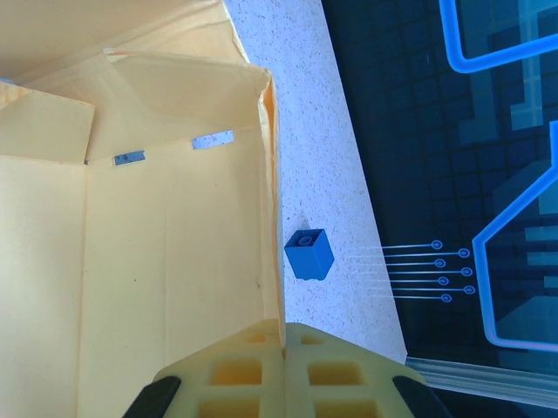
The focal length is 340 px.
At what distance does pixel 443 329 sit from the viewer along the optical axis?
2.097ft

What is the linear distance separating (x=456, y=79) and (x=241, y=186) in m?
0.455

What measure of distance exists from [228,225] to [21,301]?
0.093 meters

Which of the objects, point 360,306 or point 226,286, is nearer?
point 226,286

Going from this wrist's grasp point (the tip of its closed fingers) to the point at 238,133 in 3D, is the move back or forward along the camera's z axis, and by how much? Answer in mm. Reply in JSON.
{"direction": "forward", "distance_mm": 34}

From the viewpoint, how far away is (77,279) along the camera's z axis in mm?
158

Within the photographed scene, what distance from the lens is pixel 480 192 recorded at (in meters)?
0.509

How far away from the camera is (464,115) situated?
476 mm

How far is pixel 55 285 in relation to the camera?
15.0cm

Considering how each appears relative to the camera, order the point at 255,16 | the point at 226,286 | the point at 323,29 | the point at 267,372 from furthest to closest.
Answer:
the point at 323,29 → the point at 255,16 → the point at 226,286 → the point at 267,372

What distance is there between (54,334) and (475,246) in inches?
22.64

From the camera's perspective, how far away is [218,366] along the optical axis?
0.071m

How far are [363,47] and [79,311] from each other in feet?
1.619

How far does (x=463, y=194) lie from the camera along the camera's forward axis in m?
0.522

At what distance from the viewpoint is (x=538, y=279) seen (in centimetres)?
52.5

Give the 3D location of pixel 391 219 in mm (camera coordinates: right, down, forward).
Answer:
(193, 11, 591)

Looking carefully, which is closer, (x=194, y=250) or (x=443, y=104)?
(x=194, y=250)

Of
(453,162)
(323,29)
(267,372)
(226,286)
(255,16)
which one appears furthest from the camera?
(453,162)

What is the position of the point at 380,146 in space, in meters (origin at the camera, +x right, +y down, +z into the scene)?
(0.161, -0.106, 0.546)

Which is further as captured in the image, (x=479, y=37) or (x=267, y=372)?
(x=479, y=37)

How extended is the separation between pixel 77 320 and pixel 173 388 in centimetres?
12.3

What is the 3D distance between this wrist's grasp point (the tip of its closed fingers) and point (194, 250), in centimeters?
5.8

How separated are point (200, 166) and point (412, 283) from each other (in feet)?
1.914

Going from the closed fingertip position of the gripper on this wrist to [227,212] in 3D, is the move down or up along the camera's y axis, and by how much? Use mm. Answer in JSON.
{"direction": "up", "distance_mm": 35}

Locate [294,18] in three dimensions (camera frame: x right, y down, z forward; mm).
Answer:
(16, -226, 394)

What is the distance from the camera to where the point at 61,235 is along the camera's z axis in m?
0.154

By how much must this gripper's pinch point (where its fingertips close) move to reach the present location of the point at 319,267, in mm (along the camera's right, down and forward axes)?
(36, 18, 230)
